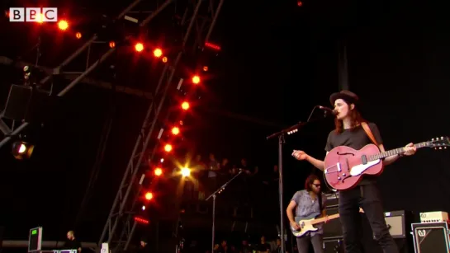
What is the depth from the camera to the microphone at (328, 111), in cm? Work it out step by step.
Edge pixels: (317, 106), (337, 113)
Actual span across the view ≈ 20.4 cm
Apparent span = √((337 − 317)² + (113 − 106)²) = 21 px
Focal length ≈ 450 px
Distance = focal length × actual span / apparent span = 450 × 20.4 / 21 = 437.1 cm
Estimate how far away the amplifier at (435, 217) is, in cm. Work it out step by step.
Edge pixels: (419, 217), (448, 216)
Actual span across the view ≈ 40.4 cm
Apparent span = √((448 − 419)² + (217 − 216)²) = 29 px
Distance = focal length × actual span / apparent span = 450 × 40.4 / 29 = 626.9 cm
